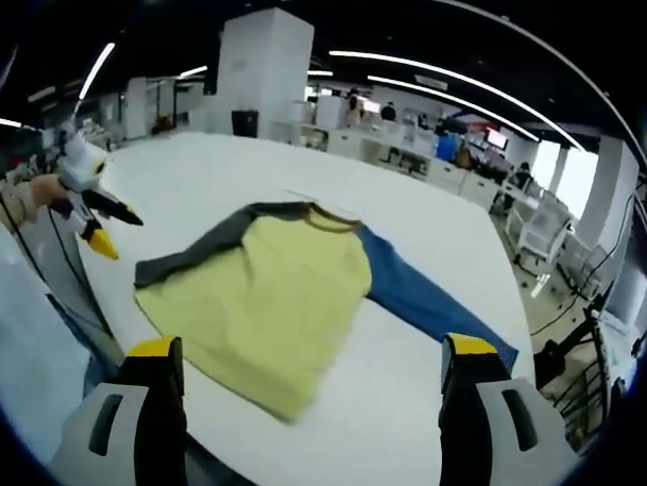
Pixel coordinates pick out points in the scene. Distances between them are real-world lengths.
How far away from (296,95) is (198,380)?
11.999 ft

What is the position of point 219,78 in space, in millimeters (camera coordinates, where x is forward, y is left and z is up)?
(2518, 1570, 2558)

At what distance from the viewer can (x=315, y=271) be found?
1.250 ft

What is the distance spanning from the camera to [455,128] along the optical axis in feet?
15.52

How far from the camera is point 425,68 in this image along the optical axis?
3.80 metres

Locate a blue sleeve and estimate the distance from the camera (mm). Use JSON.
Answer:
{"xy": [429, 304], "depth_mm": 350}

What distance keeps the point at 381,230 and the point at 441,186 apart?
6.391 feet

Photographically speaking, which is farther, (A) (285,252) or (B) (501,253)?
(B) (501,253)

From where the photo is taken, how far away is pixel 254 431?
16.3 cm

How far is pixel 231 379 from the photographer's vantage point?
206mm

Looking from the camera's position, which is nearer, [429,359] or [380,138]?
[429,359]

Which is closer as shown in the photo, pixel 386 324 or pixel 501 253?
pixel 386 324

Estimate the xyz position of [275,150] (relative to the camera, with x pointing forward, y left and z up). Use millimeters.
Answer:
(1111, 251, 493)

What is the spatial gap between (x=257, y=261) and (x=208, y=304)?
11.6 centimetres

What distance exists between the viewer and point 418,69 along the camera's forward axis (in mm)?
4075

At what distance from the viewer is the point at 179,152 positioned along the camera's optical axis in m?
0.99

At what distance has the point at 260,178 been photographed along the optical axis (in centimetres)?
73.7

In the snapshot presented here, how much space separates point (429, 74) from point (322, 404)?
6558 mm
